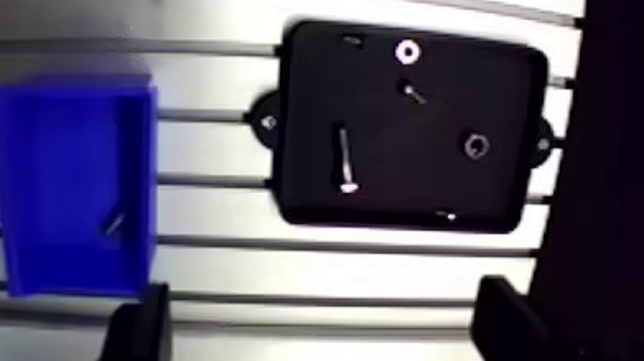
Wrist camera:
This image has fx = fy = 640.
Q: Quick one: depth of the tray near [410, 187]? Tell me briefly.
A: I'd say 49.0 centimeters.
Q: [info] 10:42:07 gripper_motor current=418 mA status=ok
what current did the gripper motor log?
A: 418 mA
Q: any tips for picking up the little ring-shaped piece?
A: grip it gently by its outer edge and go slowly so it doesn't slip away.
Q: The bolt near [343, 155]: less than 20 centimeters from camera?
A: No.
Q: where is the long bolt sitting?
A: it's lying in the black tray.
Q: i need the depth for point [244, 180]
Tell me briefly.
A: The depth is 47.8 centimeters.
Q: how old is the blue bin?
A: can't tell from the photo
